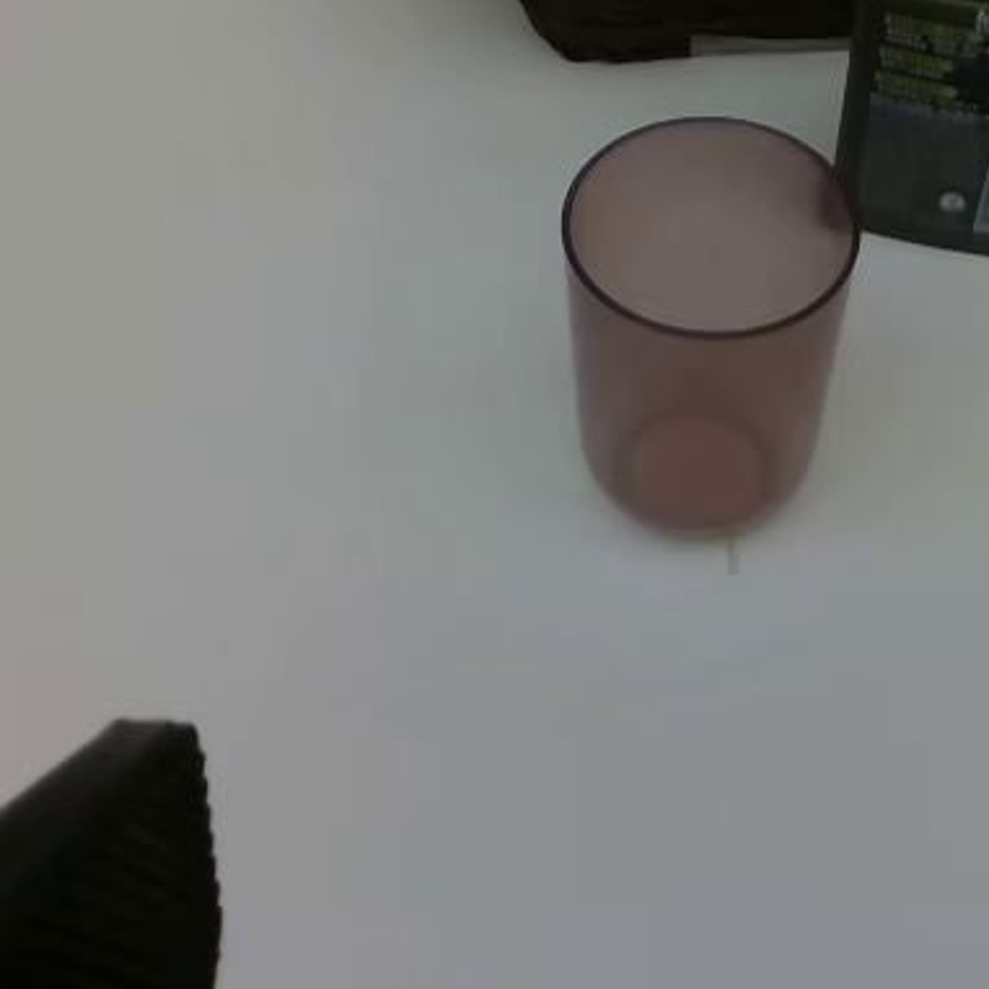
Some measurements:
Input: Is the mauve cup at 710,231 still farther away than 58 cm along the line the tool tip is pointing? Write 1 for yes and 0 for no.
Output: 0
